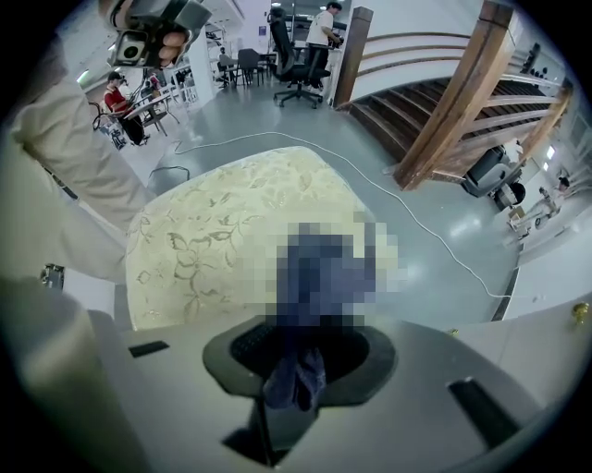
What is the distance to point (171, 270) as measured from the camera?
11.5 cm

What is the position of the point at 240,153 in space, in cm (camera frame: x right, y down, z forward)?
(-41.6, -57.5, 85.5)

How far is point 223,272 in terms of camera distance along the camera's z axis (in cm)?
12.1

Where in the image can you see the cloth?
(296,381)

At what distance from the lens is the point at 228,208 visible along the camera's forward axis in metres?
0.15

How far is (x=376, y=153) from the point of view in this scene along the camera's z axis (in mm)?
982

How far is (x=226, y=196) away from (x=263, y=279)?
0.11 m

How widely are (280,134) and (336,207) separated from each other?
1165 mm

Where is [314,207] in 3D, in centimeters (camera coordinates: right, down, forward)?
(1.7, -3.3, 15.9)

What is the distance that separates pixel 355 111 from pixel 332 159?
1.06m

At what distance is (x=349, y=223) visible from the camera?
0.507ft

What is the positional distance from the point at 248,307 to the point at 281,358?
0.05 metres

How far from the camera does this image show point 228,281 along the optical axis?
118 mm

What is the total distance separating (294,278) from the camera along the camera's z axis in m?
0.10

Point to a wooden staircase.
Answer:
(440,90)

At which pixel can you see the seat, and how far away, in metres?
[232, 230], 0.139 metres

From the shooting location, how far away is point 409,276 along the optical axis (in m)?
0.56

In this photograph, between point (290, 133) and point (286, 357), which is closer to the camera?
point (286, 357)

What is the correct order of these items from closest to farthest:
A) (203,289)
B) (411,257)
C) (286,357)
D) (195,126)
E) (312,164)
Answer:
(286,357)
(203,289)
(312,164)
(411,257)
(195,126)

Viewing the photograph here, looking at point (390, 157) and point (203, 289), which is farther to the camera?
point (390, 157)
